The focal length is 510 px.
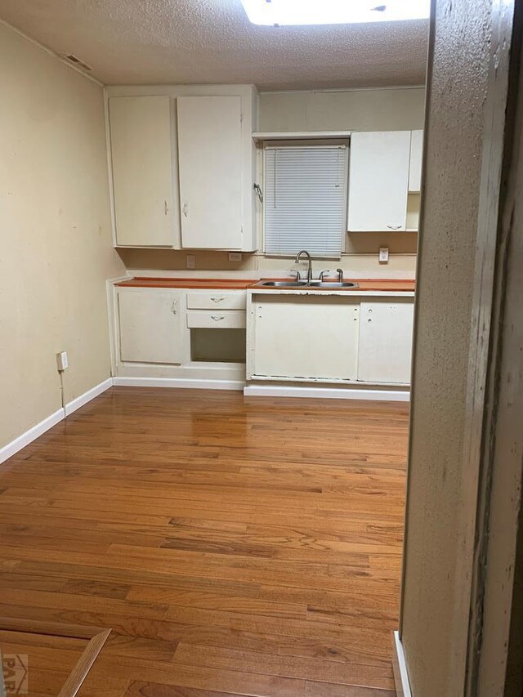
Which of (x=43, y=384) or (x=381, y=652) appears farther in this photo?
(x=43, y=384)

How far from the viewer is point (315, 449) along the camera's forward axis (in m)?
3.06

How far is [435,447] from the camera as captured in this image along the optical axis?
1027mm

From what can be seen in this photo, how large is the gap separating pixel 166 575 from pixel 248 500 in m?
0.63

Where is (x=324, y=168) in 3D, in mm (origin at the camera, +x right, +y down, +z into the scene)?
(521, -1500, 4285)

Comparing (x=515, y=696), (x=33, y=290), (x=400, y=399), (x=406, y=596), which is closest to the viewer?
(x=515, y=696)

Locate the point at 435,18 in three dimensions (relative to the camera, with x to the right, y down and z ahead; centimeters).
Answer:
(37, -71, 110)

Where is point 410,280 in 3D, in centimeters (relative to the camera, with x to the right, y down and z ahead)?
(125, -57, 429)

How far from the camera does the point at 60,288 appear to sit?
3.49 meters

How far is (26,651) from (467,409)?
1563 millimetres

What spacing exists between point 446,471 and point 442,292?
1.09 ft

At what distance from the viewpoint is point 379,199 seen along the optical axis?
3984 millimetres

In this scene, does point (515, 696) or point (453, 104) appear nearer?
point (515, 696)

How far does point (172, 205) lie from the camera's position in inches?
165

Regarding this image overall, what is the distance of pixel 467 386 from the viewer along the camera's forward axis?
0.64m

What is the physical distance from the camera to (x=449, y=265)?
929 mm

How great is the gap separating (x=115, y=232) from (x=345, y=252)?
1948 millimetres

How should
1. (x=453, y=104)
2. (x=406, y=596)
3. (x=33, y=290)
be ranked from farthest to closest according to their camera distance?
1. (x=33, y=290)
2. (x=406, y=596)
3. (x=453, y=104)

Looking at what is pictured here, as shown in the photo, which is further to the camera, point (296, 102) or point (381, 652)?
point (296, 102)

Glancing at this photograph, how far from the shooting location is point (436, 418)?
3.31 ft

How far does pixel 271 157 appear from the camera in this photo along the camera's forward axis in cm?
433

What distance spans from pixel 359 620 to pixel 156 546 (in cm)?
85

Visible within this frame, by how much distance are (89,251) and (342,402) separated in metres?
2.25
